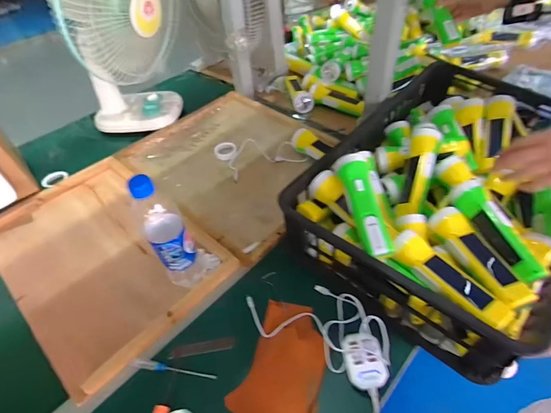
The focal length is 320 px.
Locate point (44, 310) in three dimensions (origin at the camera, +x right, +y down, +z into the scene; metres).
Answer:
(-0.386, 0.177, 0.574)

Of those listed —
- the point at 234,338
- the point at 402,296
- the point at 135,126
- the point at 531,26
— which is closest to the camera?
the point at 402,296

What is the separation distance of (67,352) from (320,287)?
0.410 meters

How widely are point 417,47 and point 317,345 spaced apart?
94.3 cm

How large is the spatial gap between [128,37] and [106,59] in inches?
2.82

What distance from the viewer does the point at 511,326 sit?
427 millimetres

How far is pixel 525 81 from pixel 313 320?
1000 mm

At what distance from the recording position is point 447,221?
0.480 metres

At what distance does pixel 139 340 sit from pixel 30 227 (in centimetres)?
40.7

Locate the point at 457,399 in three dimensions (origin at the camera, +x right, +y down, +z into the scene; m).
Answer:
(0.630, 0.670, 1.061)

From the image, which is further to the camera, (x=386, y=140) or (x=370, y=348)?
(x=386, y=140)

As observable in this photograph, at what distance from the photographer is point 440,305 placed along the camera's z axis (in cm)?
39.3

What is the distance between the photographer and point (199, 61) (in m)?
1.224

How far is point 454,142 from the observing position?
61.4 cm

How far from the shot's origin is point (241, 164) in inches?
32.11

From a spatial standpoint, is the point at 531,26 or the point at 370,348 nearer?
the point at 370,348

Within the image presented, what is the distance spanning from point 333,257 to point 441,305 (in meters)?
0.174

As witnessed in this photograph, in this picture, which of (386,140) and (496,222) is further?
(386,140)

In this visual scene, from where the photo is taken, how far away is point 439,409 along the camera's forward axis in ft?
3.608

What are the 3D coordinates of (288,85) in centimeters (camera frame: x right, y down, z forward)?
(4.2, -37.5, 102.1)

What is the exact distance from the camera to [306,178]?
0.558 meters

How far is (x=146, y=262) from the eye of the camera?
0.639 metres

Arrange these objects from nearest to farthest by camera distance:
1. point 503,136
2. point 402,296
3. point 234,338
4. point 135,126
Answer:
point 402,296
point 234,338
point 503,136
point 135,126
